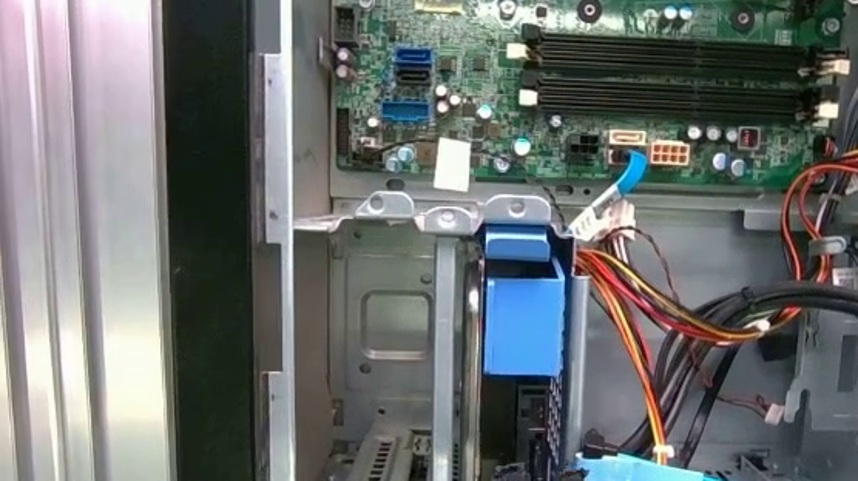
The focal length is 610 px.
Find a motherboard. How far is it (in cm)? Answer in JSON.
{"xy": [560, 36], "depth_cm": 28.9}
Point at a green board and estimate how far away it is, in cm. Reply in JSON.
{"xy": [460, 22], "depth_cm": 29.2}
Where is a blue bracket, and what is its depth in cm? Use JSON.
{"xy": [611, 472], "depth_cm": 20.0}
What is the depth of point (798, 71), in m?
0.29
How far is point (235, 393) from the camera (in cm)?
14.7
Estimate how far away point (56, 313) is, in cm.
31.5
